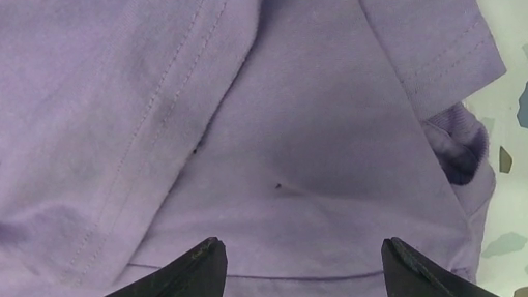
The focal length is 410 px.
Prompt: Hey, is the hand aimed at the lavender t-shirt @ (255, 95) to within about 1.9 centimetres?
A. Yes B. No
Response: B

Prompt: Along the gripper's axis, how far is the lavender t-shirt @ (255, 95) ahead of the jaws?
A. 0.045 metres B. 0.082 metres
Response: A

